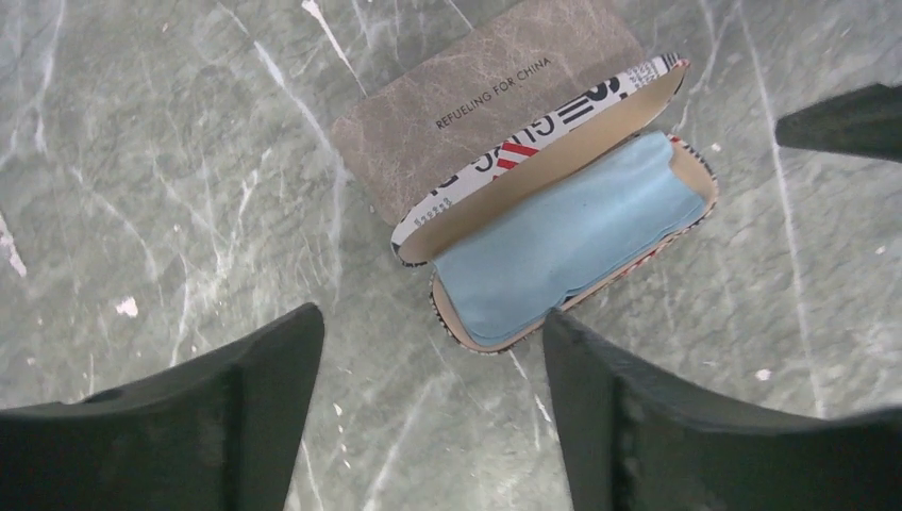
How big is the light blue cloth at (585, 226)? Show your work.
Actual size: about 13.5 cm
Edges: (455, 308), (671, 173)
Size in the image = sqrt((671 - 455)^2 + (308 - 173)^2) = 255 px
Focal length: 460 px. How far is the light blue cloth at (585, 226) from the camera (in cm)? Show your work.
Depth = focal length * actual size / size in the image = 460 * 13.5 / 255 = 24.4 cm
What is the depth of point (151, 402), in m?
0.071
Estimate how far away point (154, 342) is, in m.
0.263
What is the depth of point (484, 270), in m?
0.244
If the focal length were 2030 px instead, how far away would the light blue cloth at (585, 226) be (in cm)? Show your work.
Depth = focal length * actual size / size in the image = 2030 * 13.5 / 255 = 107.5 cm
